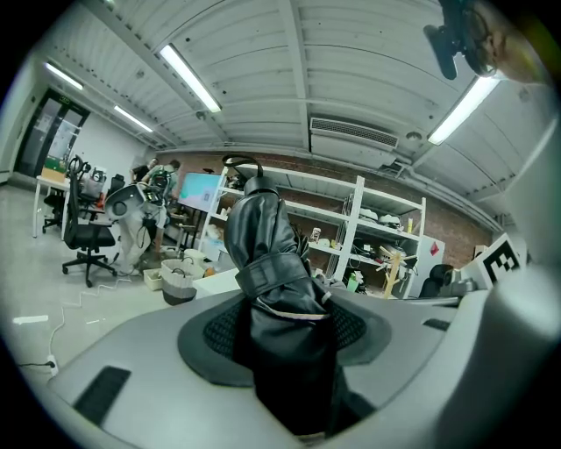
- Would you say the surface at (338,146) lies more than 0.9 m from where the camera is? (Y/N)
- Y
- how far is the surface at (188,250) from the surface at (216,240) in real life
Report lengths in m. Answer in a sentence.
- My estimate is 0.46 m.
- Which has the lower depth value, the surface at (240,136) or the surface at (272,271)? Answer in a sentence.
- The closer one is the surface at (272,271).
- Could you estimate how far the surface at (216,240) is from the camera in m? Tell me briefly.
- Maybe 1.88 m.
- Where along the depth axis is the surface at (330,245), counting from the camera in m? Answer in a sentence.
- The camera is 1.64 m from the surface at (330,245).
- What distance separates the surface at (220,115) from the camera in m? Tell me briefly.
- Depth: 2.05 m.
